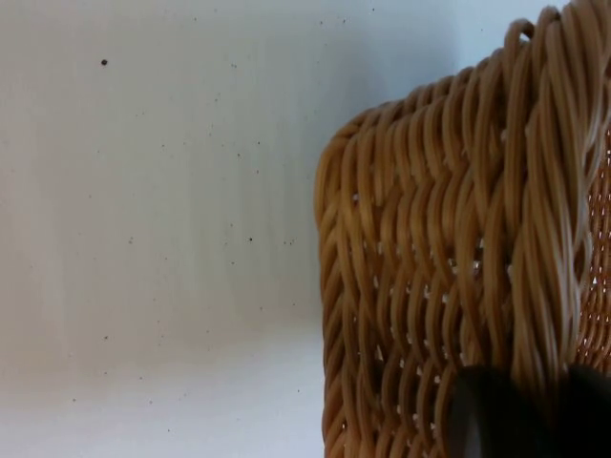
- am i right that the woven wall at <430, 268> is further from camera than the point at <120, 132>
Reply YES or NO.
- NO.
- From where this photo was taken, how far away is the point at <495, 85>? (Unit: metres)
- 0.125 metres.
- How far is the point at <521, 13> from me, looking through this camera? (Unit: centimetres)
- 44.2 centimetres.
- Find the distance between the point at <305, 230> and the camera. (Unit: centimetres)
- 31.2 centimetres.
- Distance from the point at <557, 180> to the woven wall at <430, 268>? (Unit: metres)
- 0.039 metres.
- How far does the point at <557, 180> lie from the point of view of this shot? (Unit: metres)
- 0.110 metres.
